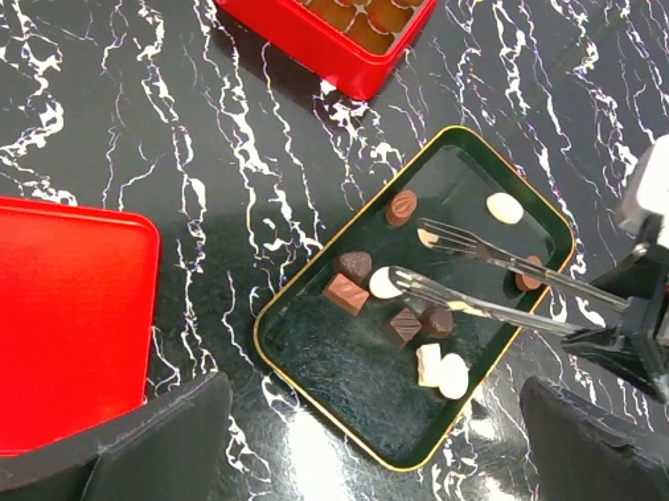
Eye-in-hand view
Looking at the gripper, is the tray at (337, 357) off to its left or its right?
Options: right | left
left
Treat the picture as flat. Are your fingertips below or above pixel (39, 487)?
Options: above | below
above
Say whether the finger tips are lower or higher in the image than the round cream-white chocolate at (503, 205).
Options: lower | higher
lower
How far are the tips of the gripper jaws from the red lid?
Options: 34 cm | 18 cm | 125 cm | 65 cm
34 cm
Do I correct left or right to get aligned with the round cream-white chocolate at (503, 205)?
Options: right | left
right
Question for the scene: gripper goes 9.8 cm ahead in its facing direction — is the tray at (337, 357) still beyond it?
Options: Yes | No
Yes
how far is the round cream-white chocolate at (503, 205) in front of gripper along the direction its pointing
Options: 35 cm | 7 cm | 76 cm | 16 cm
35 cm
